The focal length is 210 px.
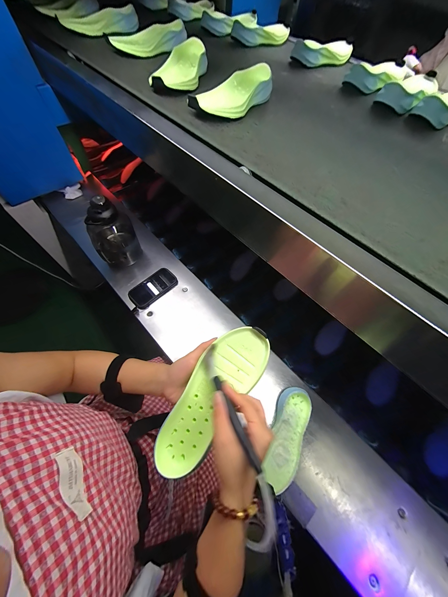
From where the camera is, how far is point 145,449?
40.5cm

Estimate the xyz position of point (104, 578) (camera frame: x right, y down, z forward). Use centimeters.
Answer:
(-10.9, 25.5, 19.4)

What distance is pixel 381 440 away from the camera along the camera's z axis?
0.60m

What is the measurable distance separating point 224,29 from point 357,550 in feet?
5.02

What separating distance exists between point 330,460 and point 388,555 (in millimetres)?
187

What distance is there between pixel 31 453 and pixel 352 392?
0.72 metres

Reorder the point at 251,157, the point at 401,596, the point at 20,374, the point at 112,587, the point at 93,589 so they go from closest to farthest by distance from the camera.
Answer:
the point at 93,589 < the point at 112,587 < the point at 20,374 < the point at 251,157 < the point at 401,596

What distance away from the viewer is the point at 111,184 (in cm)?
108.3

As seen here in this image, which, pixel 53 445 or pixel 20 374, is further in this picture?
pixel 20 374

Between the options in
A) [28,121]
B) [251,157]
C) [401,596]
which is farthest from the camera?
[28,121]

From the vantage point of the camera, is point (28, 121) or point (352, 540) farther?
point (28, 121)

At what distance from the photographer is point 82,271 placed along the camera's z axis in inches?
49.64

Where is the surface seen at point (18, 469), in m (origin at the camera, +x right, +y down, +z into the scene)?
(-0.177, 0.147, 0.183)

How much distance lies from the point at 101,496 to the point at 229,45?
117.2 centimetres

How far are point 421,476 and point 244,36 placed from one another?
1404 mm

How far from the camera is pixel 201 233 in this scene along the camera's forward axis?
839 millimetres

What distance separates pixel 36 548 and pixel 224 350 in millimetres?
255

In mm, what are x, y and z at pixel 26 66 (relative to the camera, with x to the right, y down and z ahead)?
(-618, -725, 663)

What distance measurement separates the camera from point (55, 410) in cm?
26.1

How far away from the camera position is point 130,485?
30.2cm

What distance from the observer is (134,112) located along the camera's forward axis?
0.43 metres

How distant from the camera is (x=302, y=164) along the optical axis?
1.240 feet

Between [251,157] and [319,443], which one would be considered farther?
[319,443]
